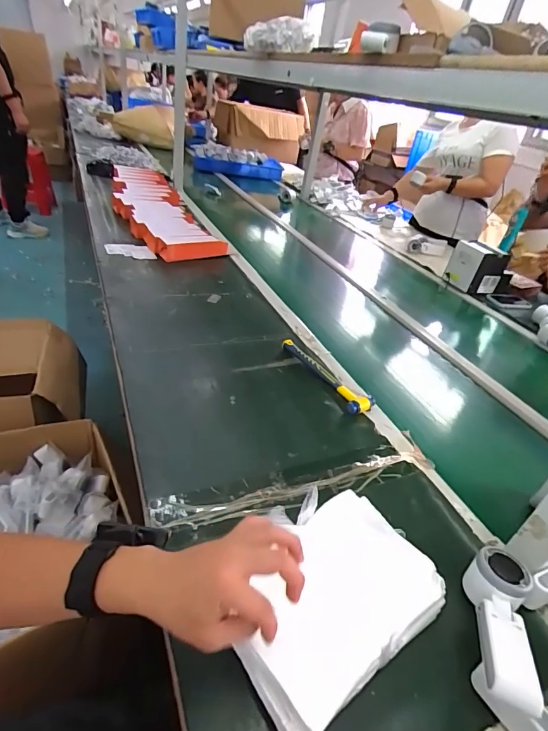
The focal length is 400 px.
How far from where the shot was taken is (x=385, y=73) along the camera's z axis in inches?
26.19

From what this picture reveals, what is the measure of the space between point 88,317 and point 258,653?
2.332 meters

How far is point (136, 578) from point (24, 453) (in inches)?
31.50

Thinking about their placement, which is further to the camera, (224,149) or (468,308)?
(224,149)

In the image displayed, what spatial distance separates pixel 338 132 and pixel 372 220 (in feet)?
2.602

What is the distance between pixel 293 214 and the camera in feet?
7.204

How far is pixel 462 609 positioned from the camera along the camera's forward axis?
46.4cm

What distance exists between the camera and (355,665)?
37.7 cm

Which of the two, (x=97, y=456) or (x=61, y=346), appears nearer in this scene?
(x=97, y=456)

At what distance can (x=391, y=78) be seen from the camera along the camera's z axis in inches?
25.57

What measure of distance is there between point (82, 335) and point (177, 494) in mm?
1673

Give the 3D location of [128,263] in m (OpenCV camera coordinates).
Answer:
(-0.413, -0.291, 1.142)

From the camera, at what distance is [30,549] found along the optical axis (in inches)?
14.37

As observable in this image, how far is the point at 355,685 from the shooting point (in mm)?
367

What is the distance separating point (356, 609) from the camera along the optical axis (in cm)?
41.7

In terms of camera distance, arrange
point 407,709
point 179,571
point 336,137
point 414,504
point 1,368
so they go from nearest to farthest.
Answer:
point 179,571
point 407,709
point 414,504
point 1,368
point 336,137

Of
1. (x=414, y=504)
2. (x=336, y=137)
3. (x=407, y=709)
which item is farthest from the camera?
(x=336, y=137)

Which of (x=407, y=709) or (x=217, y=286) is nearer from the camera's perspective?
(x=407, y=709)

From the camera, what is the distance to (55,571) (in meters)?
0.354

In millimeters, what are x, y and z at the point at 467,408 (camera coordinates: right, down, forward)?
(1194, 263, 2474)

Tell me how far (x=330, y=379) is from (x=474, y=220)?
155.3cm

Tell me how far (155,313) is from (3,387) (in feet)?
2.253

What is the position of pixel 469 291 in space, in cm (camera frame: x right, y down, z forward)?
(65.3, -24.8, 133.9)
